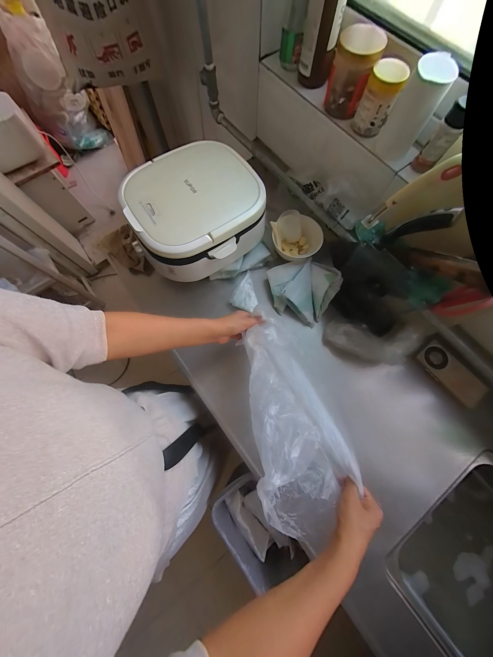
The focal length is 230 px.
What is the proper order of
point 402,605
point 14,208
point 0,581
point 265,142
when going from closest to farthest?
point 0,581 → point 402,605 → point 265,142 → point 14,208

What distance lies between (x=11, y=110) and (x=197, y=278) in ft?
4.79

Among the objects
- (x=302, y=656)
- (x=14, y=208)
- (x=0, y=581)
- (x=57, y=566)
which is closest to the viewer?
(x=0, y=581)

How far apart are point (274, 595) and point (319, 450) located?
0.19m

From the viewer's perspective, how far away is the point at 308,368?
18.22 inches

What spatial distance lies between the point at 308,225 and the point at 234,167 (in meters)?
0.24

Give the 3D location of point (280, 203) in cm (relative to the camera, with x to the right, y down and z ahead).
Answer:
(10.2, -37.7, 68.3)

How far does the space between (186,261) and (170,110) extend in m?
0.93

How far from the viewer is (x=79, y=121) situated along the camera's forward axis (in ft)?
5.38

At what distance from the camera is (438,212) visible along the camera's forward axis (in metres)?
0.35

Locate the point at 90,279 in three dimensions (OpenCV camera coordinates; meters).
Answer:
(-1.047, -0.327, 1.514)

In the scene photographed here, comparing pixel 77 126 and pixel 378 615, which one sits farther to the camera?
pixel 77 126

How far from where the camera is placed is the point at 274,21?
491mm

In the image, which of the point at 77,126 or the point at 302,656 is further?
the point at 77,126

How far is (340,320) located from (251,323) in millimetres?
261

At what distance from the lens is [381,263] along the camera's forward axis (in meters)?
0.47

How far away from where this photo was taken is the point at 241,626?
26.3 cm

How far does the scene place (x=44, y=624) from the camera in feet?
0.44

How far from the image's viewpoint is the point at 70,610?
144 mm

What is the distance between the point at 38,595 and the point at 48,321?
0.23m

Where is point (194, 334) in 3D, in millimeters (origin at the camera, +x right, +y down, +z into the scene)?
(-101, 12, 434)

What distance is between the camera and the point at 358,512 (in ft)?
1.15
